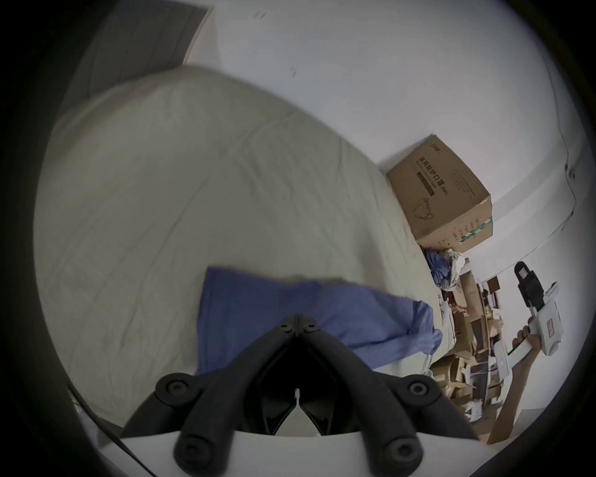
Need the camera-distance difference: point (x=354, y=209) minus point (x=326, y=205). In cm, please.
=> About 8.1 centimetres
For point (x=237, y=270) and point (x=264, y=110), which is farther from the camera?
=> Point (x=264, y=110)
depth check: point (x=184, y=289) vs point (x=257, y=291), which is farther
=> Point (x=257, y=291)
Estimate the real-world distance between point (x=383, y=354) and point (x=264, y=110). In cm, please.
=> About 79.0 centimetres
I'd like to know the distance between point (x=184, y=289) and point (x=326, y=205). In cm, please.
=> About 34.5 centimetres
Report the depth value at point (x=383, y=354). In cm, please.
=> About 25.9 centimetres
